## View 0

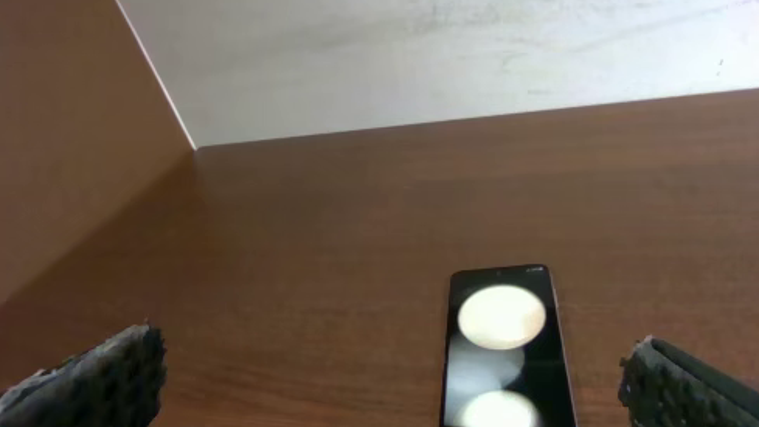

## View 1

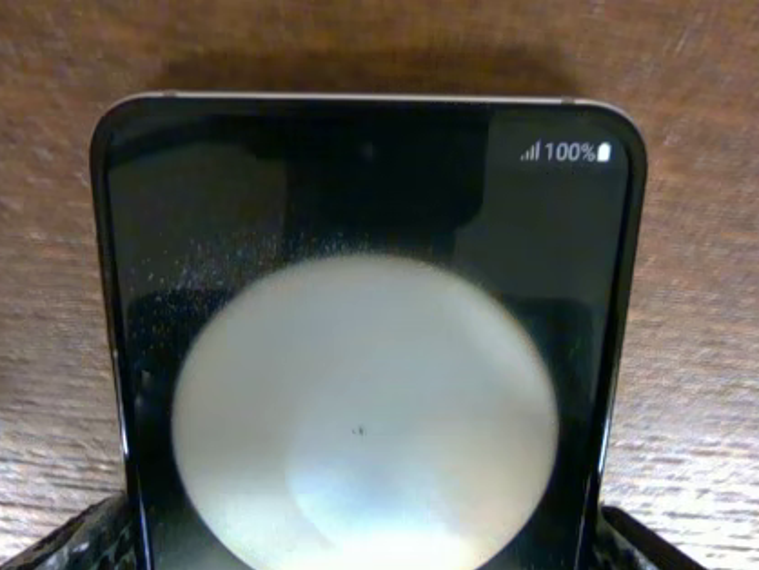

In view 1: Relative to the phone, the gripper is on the right.
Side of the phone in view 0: right.
